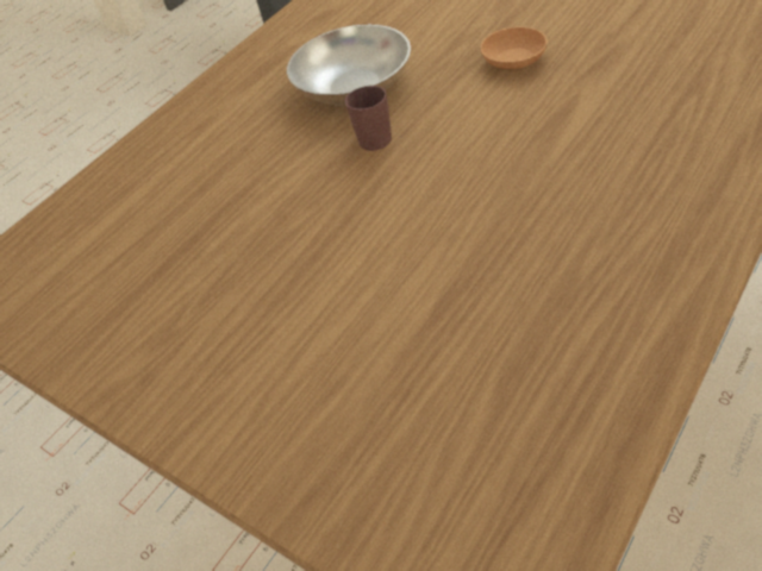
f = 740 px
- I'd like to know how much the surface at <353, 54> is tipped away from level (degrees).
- around 37°
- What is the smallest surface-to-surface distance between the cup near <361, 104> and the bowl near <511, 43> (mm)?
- around 189 millimeters
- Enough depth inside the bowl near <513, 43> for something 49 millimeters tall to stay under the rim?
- no
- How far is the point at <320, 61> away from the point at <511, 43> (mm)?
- around 306 millimeters
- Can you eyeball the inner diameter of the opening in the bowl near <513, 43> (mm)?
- around 95 millimeters
